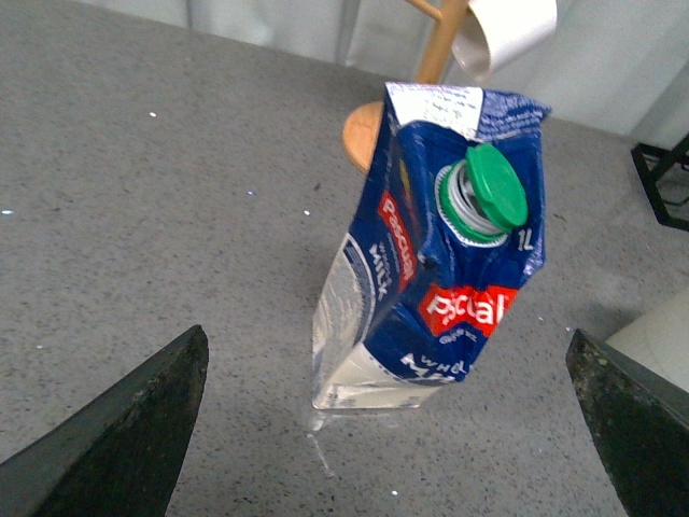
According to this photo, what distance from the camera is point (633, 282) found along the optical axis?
0.415 meters

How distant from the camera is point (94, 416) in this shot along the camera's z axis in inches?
2.74

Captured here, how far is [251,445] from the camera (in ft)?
0.864

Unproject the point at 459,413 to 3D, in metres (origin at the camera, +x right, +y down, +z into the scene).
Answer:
(0.081, 0.104, 0.303)

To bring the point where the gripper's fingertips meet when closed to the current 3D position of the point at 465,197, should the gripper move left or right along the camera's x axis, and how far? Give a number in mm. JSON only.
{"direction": "right", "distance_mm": 30}

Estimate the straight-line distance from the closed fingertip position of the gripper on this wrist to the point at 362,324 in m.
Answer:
0.110

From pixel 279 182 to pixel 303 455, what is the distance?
0.238m

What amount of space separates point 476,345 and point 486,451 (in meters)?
0.164

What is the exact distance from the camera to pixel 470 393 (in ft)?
1.026

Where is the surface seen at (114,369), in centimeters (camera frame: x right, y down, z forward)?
(-14.7, 6.7, 27.4)

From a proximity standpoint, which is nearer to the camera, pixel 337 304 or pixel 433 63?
pixel 337 304

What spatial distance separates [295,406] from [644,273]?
14.59 inches

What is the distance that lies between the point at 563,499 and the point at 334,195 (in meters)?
0.295

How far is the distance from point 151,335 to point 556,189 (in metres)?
0.433

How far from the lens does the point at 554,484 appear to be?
0.287 m

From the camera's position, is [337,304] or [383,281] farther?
[337,304]

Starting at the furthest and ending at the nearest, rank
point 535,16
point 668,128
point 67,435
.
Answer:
point 668,128, point 535,16, point 67,435

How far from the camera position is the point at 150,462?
0.077 meters

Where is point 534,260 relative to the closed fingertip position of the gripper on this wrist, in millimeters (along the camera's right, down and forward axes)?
(55, -20, 45)

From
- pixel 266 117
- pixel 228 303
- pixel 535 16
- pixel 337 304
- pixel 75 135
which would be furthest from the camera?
pixel 266 117

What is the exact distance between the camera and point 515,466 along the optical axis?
28.8 cm

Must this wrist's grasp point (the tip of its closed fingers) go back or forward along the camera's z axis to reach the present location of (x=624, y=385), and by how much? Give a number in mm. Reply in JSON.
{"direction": "back", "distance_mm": 20}

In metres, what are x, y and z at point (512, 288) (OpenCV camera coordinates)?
(0.059, 0.008, 0.150)

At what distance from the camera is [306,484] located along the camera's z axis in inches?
10.13

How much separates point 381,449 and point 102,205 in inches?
11.26

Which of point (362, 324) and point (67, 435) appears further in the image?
point (362, 324)

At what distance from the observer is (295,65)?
0.523 metres
